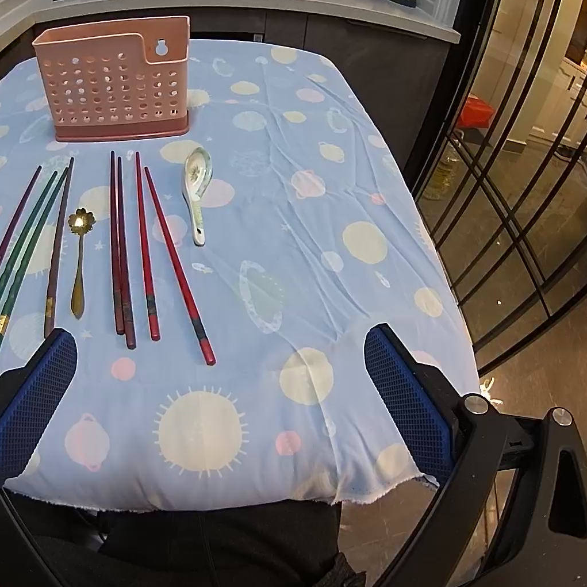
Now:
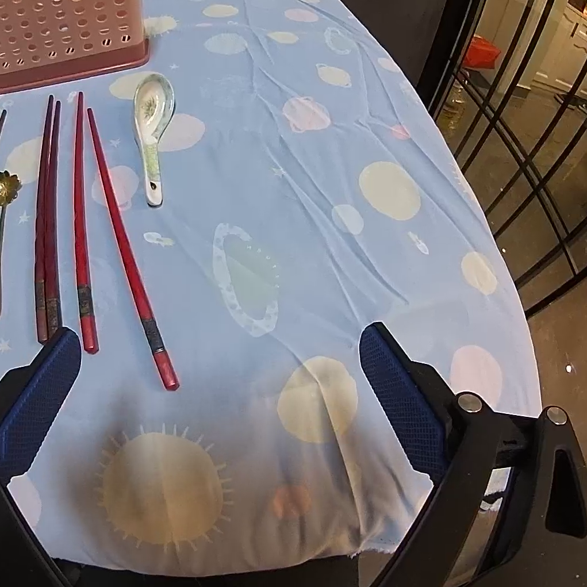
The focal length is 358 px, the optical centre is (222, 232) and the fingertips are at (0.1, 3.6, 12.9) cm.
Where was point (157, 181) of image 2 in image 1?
[201, 228]
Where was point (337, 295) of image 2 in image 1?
[321, 310]
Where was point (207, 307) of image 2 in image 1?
[235, 313]
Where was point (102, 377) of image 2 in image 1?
[162, 355]
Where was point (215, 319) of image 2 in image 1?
[240, 321]
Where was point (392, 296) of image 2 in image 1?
[360, 313]
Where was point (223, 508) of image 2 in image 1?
[241, 445]
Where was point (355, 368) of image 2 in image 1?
[332, 357]
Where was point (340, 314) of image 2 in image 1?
[322, 322]
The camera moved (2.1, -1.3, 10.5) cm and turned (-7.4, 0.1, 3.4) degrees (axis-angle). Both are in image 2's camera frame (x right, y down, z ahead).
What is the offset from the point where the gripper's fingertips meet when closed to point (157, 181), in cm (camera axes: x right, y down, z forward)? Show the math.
Same point in image 1: (201, 228)
Lens distortion: small
Corrected for the turn = (201, 228) rotated by (7.4, -0.1, -3.4) degrees = (199, 183)
Shift in x = 199 − 157 = 42 px
Pixels from centre = 199 − 222 = -23 px
Depth = (focal length × move right − pixels from centre × move ahead) ÷ shift = (358 × 2.1 − (-23) × 10.5) ÷ 42 = (751.8 − (-241.5)) ÷ 42 = 993.3 ÷ 42 = 23.6 cm
Right of the camera = (x − centre x) × depth ÷ focal length = (157 − 222) × 23.6 ÷ 358 = -4.3 cm
Down from the camera = (y − centre y) × depth ÷ focal length = (181 − 232) × 23.6 ÷ 358 = -3.4 cm
From the fingertips = (right, down, depth) − fingertips = (-4.3, -3.4, 23.6) − (0.1, 3.6, 12.9) = (-4.4, -7.0, 10.7) cm
Between the fingers? no
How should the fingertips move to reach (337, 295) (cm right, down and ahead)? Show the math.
Same point in image 1: (321, 310)
Lens distortion: small
Corrected for the turn = (321, 310) rotated by (7.4, -0.1, -3.4) degrees = (322, 257)
Shift in y = 257 − 295 = -38 px
Pixels from centre = 257 − 232 = 25 px
Depth = (focal length × move down − pixels from centre × move ahead) ÷ shift = (358 × (-1.3) − 25 × 10.5) ÷ (-38) = (-465.4 − 262.5) ÷ (-38) = -727.9 ÷ (-38) = 19.2 cm
Right of the camera ≈ 6.4 cm
Down from the camera ≈ 3.5 cm
From the fingertips = (right, down, depth) − fingertips = (6.4, 3.5, 19.2) − (0.1, 3.6, 12.9) = (6.3, -0.1, 6.3) cm
Between the fingers? no
